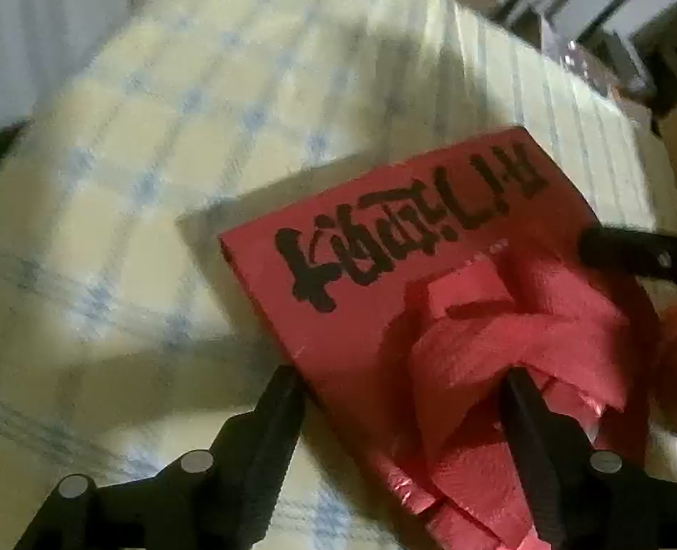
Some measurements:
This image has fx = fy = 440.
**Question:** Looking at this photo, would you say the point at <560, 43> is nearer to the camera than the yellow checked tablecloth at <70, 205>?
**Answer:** Nope

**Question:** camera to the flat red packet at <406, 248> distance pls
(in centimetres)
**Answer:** Close to 14.8 centimetres.

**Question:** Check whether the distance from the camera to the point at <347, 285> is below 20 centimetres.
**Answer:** Yep

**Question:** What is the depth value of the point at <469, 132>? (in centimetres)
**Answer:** 22.1 centimetres from the camera.

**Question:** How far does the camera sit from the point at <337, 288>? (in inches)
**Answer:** Looks like 5.4 inches.

